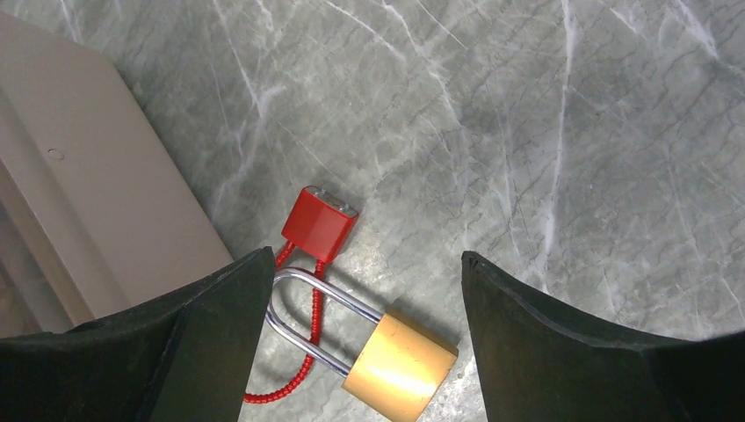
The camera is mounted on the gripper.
> How far from the tips of my gripper is the brass padlock?
Close to 9.2 cm.
